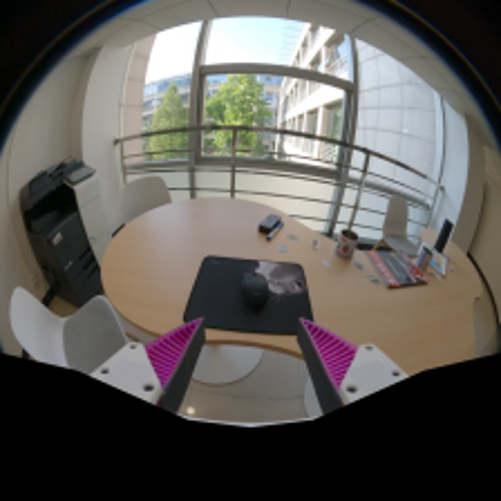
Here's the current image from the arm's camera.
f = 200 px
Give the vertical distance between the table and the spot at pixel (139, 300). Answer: 0.0 centimetres
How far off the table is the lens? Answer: 36.5 centimetres
